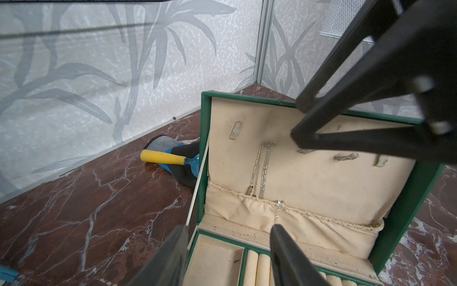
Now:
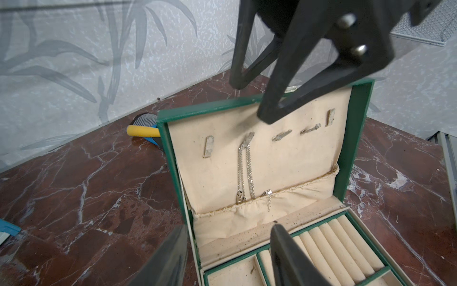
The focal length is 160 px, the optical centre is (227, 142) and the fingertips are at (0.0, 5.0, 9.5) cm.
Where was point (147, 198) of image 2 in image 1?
[158, 241]
